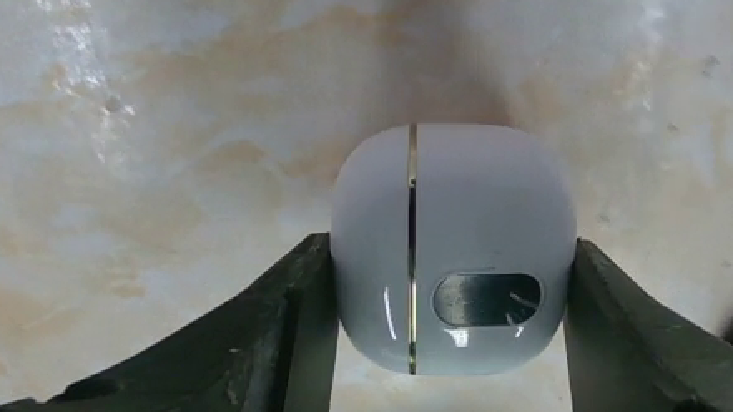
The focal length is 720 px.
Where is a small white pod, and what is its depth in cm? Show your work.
Position in the image: (451, 250)
Edge pixels: (453, 123), (453, 374)
Apparent size = 374 - 123 = 251 px
Physical size ≈ 4.5 cm
Distance = focal length × physical size / apparent size = 720 × 4.5 / 251 = 12.9 cm
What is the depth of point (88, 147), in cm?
14.5
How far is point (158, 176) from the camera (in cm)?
15.0
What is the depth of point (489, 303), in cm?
12.3
